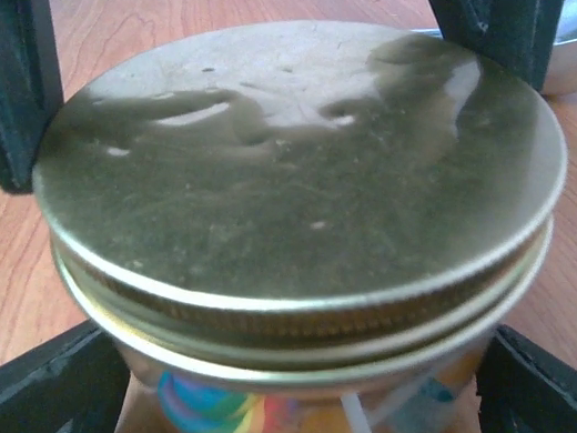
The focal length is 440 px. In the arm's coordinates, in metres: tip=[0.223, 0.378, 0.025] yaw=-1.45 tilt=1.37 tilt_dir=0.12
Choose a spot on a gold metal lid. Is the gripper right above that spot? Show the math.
Gold metal lid: pixel (300, 171)
Spot straight below the gripper: (305, 345)
Error right in the picture: about -0.001 m
Error up in the picture: about -0.009 m (as if seen from straight overhead; perspective puts the point's pixel above the landing spot)
Picture right, in the arm's axes = (cos(yaw), sin(yaw)) = (cos(-1.45), sin(-1.45)) = (0.121, -0.993)
Picture up, in the arm's axes = (-sin(yaw), cos(yaw)) = (0.993, 0.121)
Move = error right * picture right + error up * picture up = -0.001 * (0.121, -0.993) + (-0.009) * (0.993, 0.121) = (-0.009, 0.000) m
Target = tip + move = (0.223, 0.378) + (-0.009, 0.000) = (0.214, 0.378) m
Length of the move = sqrt((-0.009)^2 + 0.000^2) = 0.009 m
Lined up (within 0.02 m)? 0.009 < 0.02, so yes
